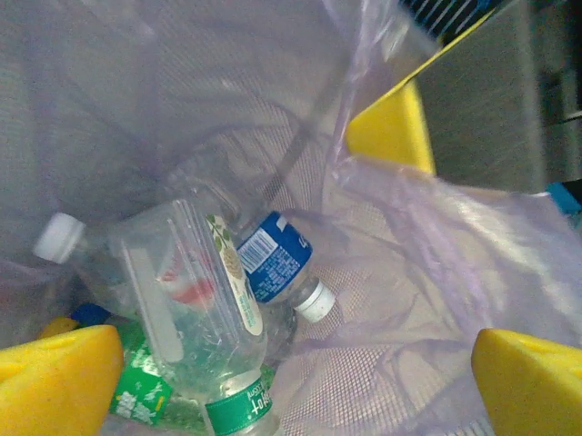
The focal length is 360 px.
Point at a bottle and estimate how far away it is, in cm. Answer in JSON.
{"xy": [198, 309], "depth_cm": 21.2}
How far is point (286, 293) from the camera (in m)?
0.27
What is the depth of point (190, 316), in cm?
21.1
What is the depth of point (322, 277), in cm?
28.7
